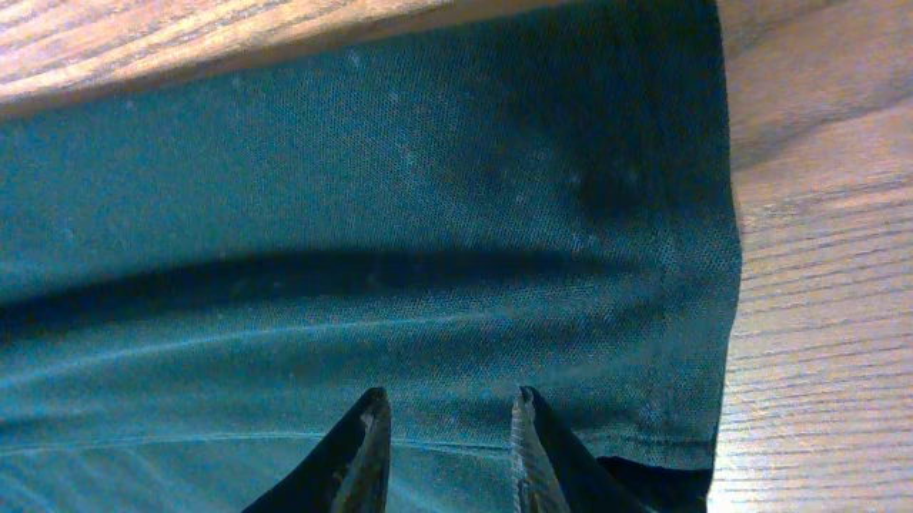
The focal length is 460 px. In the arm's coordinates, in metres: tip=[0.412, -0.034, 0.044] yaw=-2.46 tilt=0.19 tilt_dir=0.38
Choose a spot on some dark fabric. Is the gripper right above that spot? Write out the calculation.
Dark fabric: pixel (414, 214)
Spot straight below the gripper: (483, 311)
Gap right in the picture ≈ -0.022 m
Gap up in the picture ≈ 0.028 m
Picture right, in the arm's axes = (cos(yaw), sin(yaw)) = (cos(-2.46), sin(-2.46)) = (-0.777, -0.630)
Picture up, in the arm's axes = (-sin(yaw), cos(yaw)) = (0.630, -0.777)
Move = gap right × picture right + gap up × picture up = -0.022 × (-0.777, -0.630) + 0.028 × (0.630, -0.777) = (0.035, -0.008) m
Target = tip + move = (0.412, -0.034) + (0.035, -0.008) = (0.447, -0.042) m
Length of the move = √(0.035² + (-0.008)²) = 0.036 m
Lined up (within 0.02 m)? 0.036 ≥ 0.02, so no
